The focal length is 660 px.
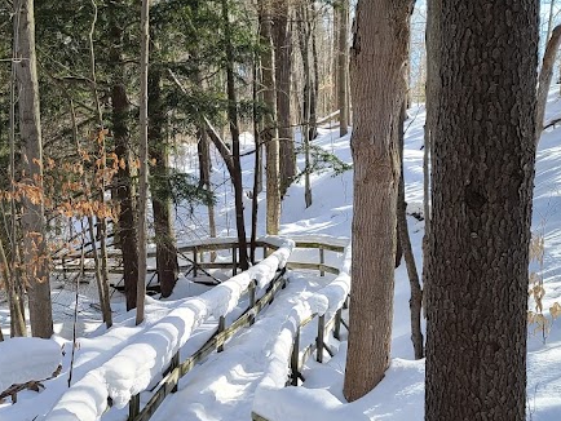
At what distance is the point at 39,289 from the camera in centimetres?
857

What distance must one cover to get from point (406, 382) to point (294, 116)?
2569 cm

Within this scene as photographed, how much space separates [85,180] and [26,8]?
8.17 ft

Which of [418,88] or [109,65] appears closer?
[109,65]

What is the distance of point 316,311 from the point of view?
9233 mm

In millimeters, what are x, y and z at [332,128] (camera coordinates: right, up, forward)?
(2751, 4489, 38580)

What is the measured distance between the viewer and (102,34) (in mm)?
12750

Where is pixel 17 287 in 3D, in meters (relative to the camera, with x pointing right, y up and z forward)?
(-4.03, -1.17, 9.51)

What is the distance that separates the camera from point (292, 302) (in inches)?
431

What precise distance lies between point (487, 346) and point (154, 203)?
458 inches

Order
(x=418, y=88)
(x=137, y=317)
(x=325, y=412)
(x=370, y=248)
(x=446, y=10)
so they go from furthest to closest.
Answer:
(x=418, y=88) > (x=137, y=317) > (x=370, y=248) > (x=446, y=10) > (x=325, y=412)

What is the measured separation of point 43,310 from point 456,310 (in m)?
6.79

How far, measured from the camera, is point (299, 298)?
1044 cm

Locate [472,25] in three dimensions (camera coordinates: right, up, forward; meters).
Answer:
(0.85, 0.83, 3.29)

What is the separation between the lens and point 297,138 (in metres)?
33.7

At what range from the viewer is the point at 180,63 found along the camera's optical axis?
1373cm

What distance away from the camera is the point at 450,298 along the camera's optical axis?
11.1 feet

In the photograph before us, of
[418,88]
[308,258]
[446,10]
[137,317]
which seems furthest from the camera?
[418,88]

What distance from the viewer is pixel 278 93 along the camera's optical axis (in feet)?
62.1

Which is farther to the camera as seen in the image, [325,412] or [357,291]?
[357,291]

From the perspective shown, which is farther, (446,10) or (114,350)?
(114,350)

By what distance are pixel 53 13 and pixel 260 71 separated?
6742mm

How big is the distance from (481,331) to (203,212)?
30737 millimetres
